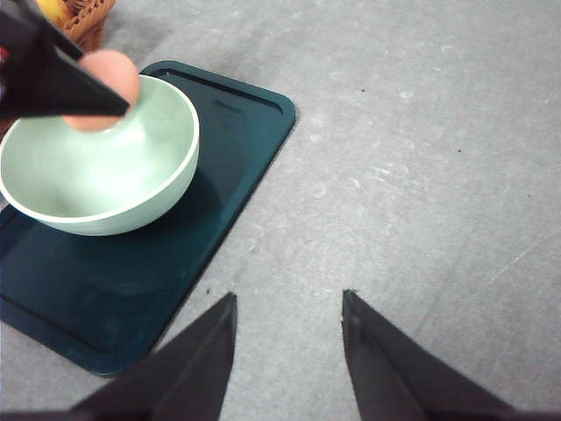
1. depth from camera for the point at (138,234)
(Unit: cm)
29.7
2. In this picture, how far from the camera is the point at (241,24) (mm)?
443
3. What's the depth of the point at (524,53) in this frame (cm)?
41.2
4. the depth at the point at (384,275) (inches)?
11.1
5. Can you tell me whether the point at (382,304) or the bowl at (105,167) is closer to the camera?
point at (382,304)
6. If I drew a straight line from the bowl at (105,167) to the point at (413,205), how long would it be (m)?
0.246
